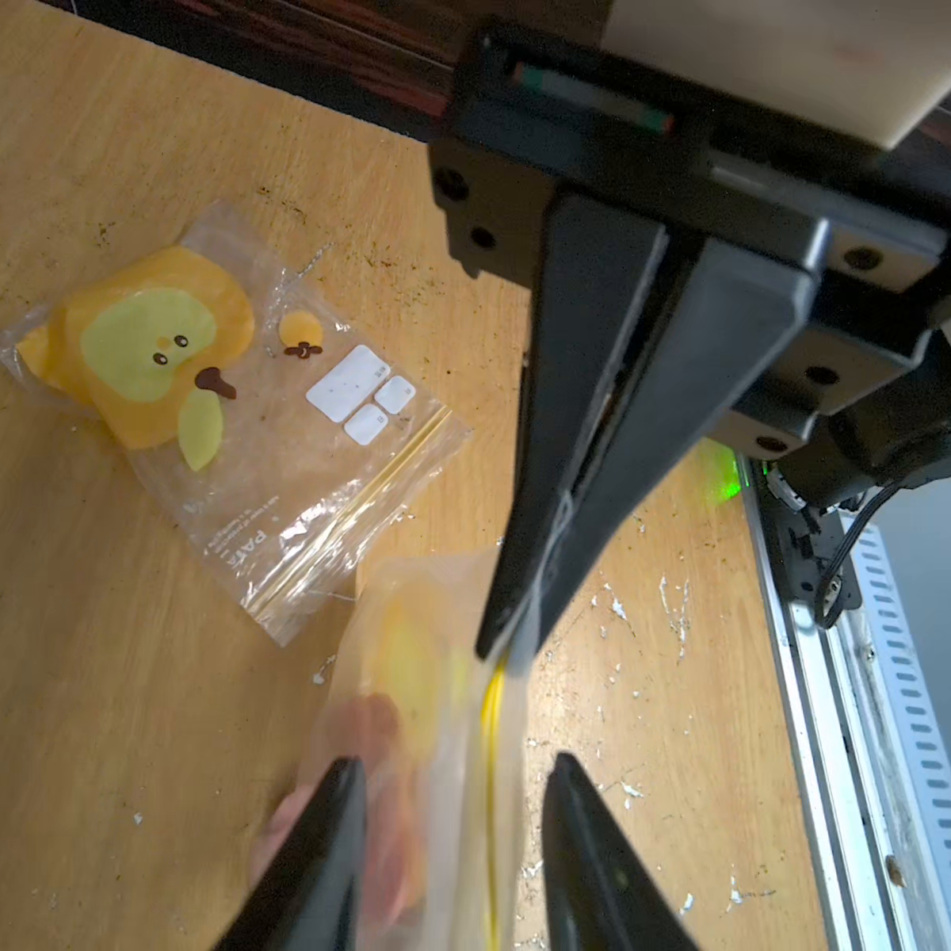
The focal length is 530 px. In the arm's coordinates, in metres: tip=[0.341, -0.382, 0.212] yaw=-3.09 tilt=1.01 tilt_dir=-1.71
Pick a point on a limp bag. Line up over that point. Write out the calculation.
Limp bag: pixel (282, 437)
Going straight down, the gripper lands at: (336, 794)
Offset right in the image ≈ -0.050 m
Offset up in the image ≈ 0.177 m
Image right, in the arm's axes = (cos(yaw), sin(yaw)) = (cos(-3.09), sin(-3.09)) = (-0.999, -0.052)
Image up, in the arm's axes = (-sin(yaw), cos(yaw)) = (0.052, -0.999)
Move = offset right * image right + offset up * image up = -0.050 * (-0.999, -0.052) + 0.177 * (0.052, -0.999) = (0.059, -0.174) m
New position = tip + move = (0.341, -0.382) + (0.059, -0.174) = (0.400, -0.556) m
Distance to move = sqrt(0.059^2 + (-0.174)^2) = 0.184 m
Already lined up (within 0.02 m)? 0.184 >= 0.02, so no
